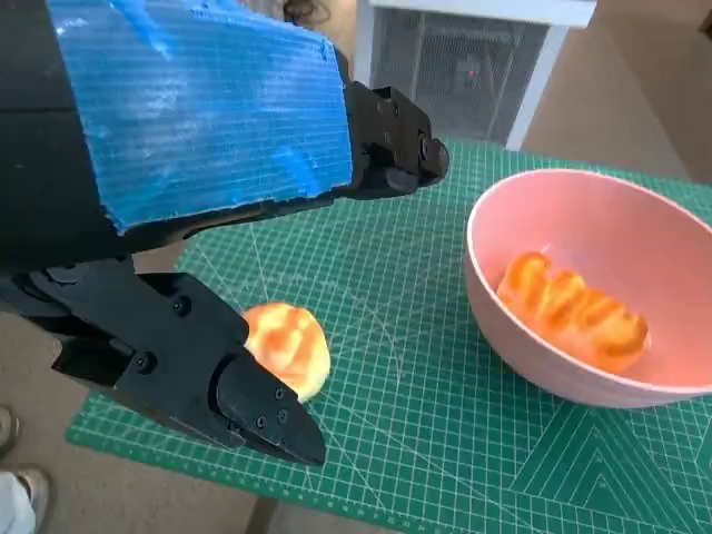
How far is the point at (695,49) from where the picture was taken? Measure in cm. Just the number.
234.1
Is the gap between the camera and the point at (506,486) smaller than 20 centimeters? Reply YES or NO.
NO
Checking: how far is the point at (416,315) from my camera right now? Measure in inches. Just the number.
14.4
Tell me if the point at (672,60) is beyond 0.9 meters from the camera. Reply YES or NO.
YES
